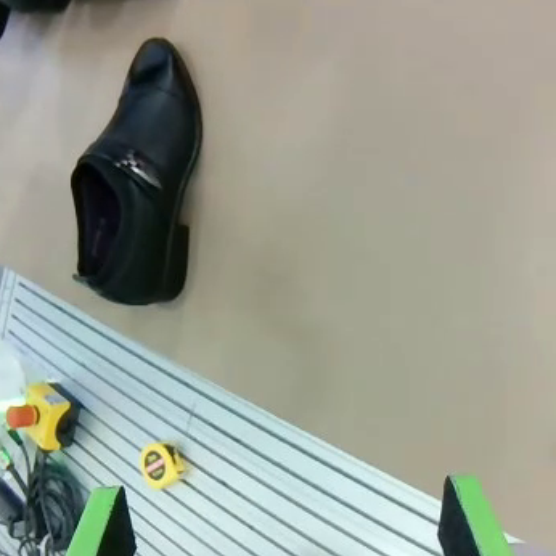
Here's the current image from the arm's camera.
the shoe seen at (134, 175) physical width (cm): 11
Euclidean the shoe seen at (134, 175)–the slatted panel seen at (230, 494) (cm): 40
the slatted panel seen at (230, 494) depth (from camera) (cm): 69
